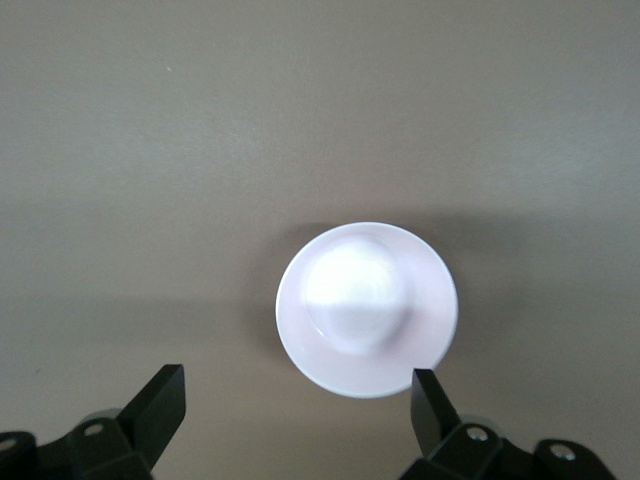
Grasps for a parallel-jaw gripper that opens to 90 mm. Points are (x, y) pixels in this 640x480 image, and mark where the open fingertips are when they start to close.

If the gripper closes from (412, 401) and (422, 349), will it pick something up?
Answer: No

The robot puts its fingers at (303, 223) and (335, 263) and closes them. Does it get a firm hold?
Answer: Yes

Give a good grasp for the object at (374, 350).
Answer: [[360, 400], [363, 343]]

